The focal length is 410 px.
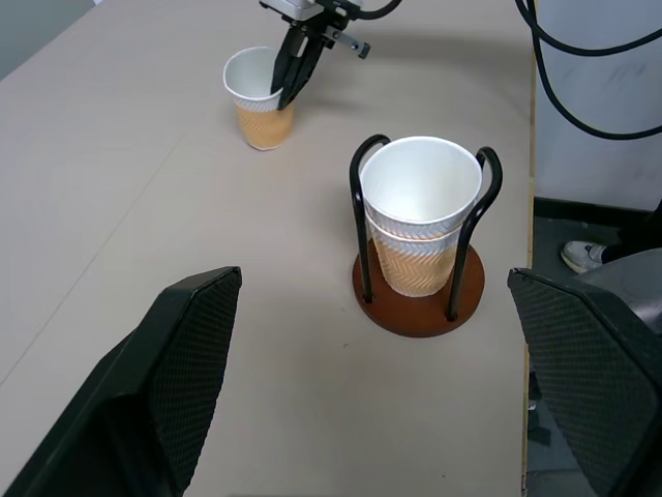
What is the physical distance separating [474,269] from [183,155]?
1.132 ft

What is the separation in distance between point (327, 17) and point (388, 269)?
244 mm

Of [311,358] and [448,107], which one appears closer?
[311,358]

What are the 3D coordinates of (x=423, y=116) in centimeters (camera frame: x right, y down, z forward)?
(10.0, -14.6, 44.6)

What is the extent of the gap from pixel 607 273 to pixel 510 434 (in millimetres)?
226

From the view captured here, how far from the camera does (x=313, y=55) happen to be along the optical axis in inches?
15.23

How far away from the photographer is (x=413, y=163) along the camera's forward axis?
0.895ft

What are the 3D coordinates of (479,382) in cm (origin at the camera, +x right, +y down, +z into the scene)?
(10.3, 9.2, 28.3)

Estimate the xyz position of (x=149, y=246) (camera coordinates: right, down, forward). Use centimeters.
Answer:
(-18.0, -0.3, 40.2)

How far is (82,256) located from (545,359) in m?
0.44

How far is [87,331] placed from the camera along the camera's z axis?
0.36 m

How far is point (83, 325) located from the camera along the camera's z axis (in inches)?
14.30

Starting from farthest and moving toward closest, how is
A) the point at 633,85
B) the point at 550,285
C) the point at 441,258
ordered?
the point at 633,85
the point at 441,258
the point at 550,285

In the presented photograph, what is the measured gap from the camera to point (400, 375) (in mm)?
294

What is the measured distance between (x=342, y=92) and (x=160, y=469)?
1.581 ft

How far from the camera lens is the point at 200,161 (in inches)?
18.22

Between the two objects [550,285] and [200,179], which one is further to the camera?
[200,179]

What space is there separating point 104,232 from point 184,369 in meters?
0.41

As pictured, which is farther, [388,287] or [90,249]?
[90,249]

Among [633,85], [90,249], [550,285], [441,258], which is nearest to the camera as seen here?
[550,285]

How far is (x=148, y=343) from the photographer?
0.07 meters

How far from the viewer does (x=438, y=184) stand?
0.28 m

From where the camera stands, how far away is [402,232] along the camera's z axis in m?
0.24
